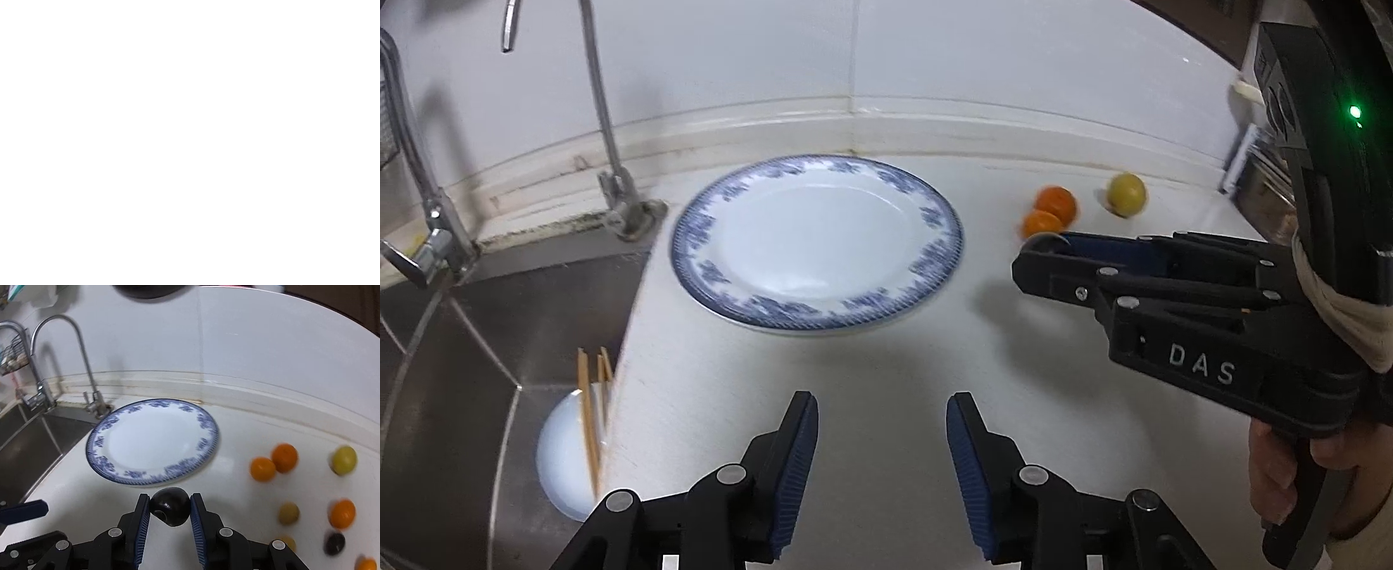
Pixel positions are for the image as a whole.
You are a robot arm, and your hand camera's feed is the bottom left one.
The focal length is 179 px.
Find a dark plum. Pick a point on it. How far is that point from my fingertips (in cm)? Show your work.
Where the fingertips would meet: at (171, 499), depth ≈ 12.9 cm
Dark plum: at (170, 509), depth ≈ 11.0 cm
Forward = object depth - fingertip depth = 11.0 - 12.9 = -1.9 cm
Right of the fingertips ≈ 0.0 cm
Down from the fingertips ≈ 0.1 cm
Total distance = √(forward² + right² + down²) = √((-1.9)² + 0.0² + 0.1²) = 1.9 cm
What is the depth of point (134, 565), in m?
0.063
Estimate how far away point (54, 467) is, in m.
0.266
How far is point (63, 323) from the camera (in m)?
0.358
